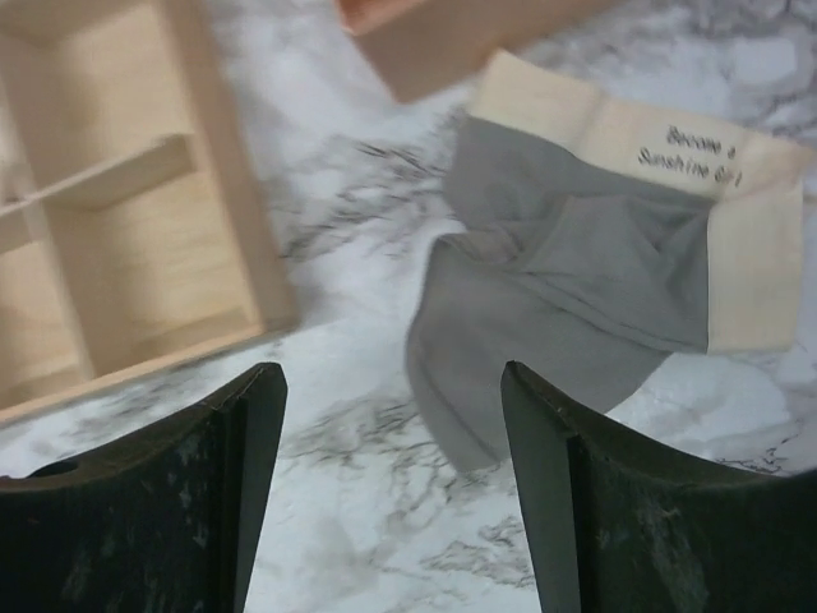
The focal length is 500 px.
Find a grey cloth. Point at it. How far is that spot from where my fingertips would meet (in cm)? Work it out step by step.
Where the fingertips would meet: at (392, 376), depth ≈ 14.9 cm
Grey cloth: at (575, 277), depth ≈ 24.2 cm
Forward = object depth - fingertip depth = 24.2 - 14.9 = 9.3 cm
Right of the fingertips ≈ 8.4 cm
Down from the fingertips ≈ -3.5 cm
Distance = sqrt(forward^2 + right^2 + down^2) = sqrt(9.3^2 + 8.4^2 + (-3.5)^2) = 13.0 cm
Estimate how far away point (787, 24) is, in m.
0.241
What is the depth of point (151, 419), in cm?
32.9
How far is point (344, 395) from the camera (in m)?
0.301
